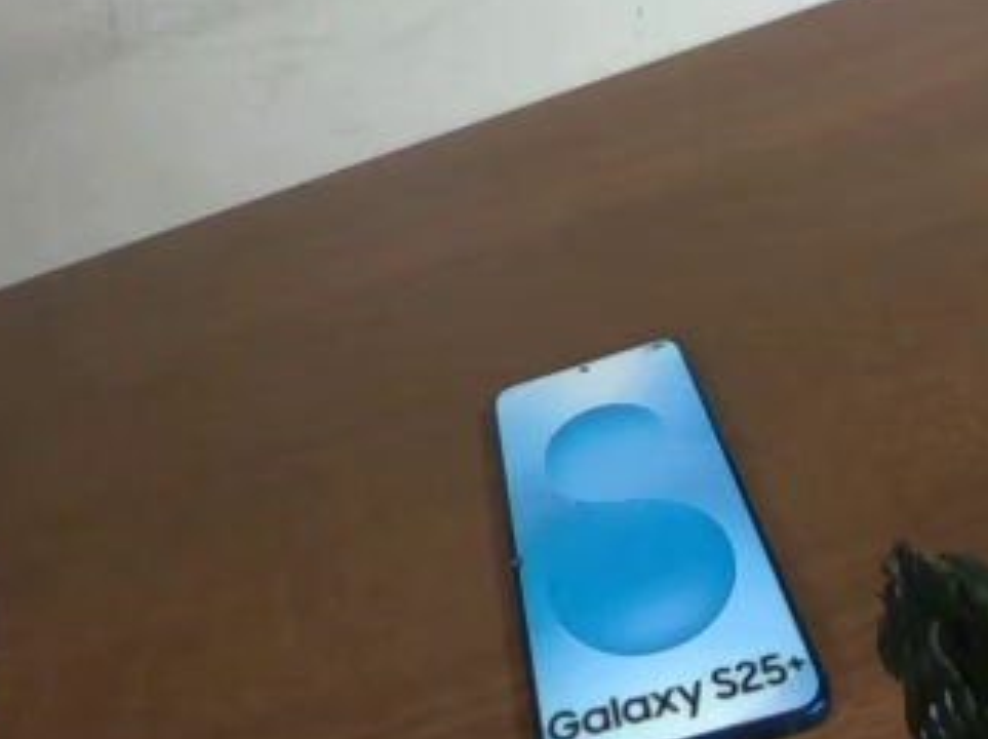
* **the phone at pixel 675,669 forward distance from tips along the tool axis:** 11.9 cm
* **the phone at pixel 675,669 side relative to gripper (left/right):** right
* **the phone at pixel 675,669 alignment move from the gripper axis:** right: 6.0 cm, down: 14.8 cm
